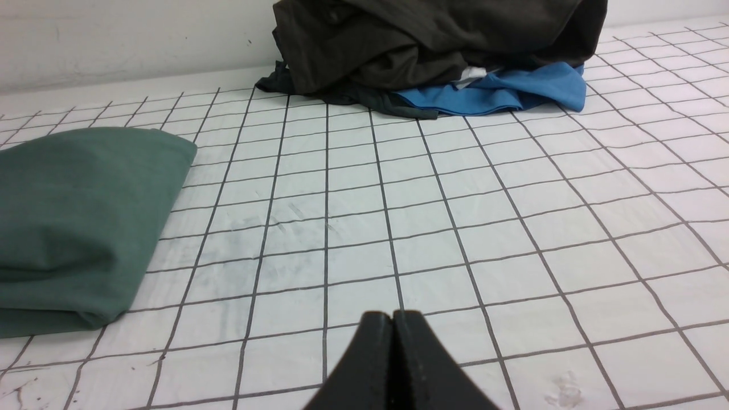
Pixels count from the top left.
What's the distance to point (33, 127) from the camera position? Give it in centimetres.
64.1
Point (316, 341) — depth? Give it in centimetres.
30.3
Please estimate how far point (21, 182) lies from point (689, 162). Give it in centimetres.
52.5
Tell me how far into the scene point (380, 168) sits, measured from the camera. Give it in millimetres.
466
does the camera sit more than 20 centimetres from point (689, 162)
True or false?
True.
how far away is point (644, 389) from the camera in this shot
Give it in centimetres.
25.3
